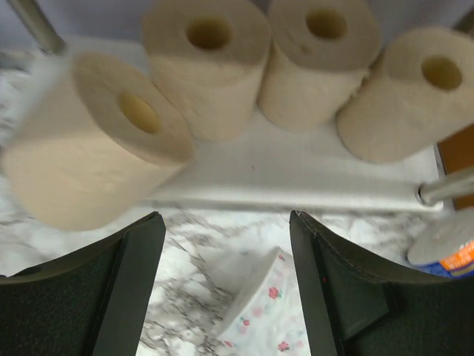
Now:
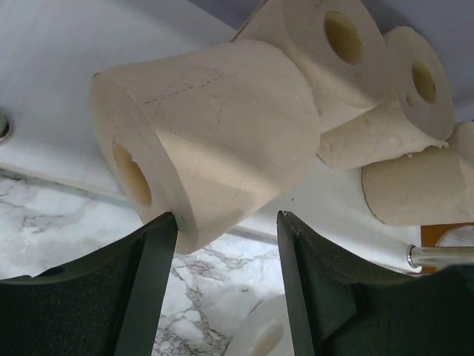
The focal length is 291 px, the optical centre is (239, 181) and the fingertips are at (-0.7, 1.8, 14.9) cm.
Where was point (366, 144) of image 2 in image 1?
[296, 100]
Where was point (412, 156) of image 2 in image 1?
[358, 93]
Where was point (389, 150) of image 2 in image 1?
[318, 97]
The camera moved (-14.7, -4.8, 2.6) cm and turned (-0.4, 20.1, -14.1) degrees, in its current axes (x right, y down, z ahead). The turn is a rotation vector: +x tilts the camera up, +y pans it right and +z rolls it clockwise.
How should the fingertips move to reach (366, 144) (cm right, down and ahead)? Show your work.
In image 1: (296, 100)
Lens distortion: small
With the camera's turn undone = (296, 100) rotated by (0.4, -20.1, 14.1) degrees = (212, 103)
Parallax in x = 212 - 366 = -154 px
Pixels from centre = 212 - 239 = -27 px
Depth = (focal length * move right - pixels from centre * move ahead) / parallax = (291 * (-14.7) - (-27) * 2.6) / (-154) = (-4277.7 - (-70.2)) / (-154) = -4207.5 / (-154) = 27.3 cm
Right of the camera = (x - centre x) * depth / focal length = (366 - 239) * 27.3 / 291 = 11.9 cm
Down from the camera = (y - centre y) * depth / focal length = (144 - 181) * 27.3 / 291 = -3.5 cm
From the fingertips = (right, down, depth) - fingertips = (11.9, -3.5, 27.3) - (-0.7, 1.8, 14.9) = (12.6, -5.3, 12.4) cm
Between the fingers? no
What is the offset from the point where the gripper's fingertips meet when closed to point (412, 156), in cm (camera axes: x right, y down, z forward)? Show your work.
In image 1: (358, 93)
Lens distortion: small
With the camera's turn undone = (358, 93) rotated by (0.4, -20.1, 14.1) degrees = (267, 115)
Parallax in x = 267 - 412 = -145 px
Pixels from centre = 267 - 239 = 28 px
Depth = (focal length * move right - pixels from centre * move ahead) / parallax = (291 * (-14.7) - 28 * 2.6) / (-145) = (-4277.7 - 72.8) / (-145) = -4350.5 / (-145) = 30.0 cm
Right of the camera ~ 18.0 cm
Down from the camera ~ -2.6 cm
From the fingertips = (right, down, depth) - fingertips = (18.0, -2.6, 30.0) - (-0.7, 1.8, 14.9) = (18.7, -4.4, 15.1) cm
Between the fingers? no
